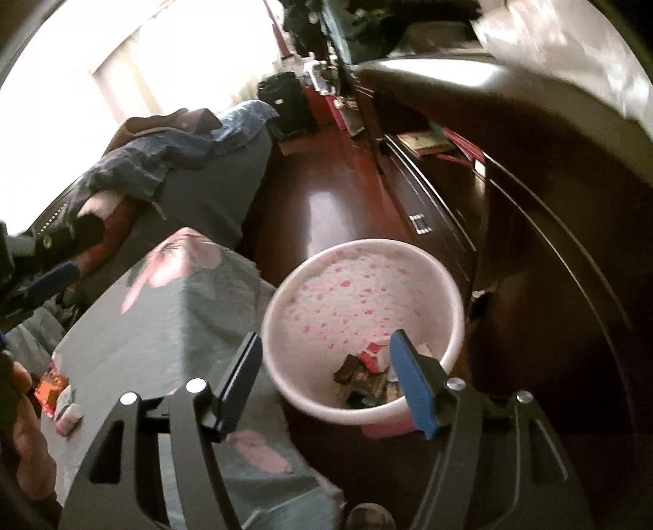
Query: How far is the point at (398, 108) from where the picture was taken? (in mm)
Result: The point at (398, 108) lies at roughly 653 mm from the camera.
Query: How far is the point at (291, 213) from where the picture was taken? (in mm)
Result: The point at (291, 213) lies at roughly 1361 mm from the camera.
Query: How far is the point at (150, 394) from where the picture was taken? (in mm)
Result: The point at (150, 394) lies at roughly 160 mm from the camera.
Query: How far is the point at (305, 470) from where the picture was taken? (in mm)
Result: The point at (305, 470) lies at roughly 215 mm from the camera.
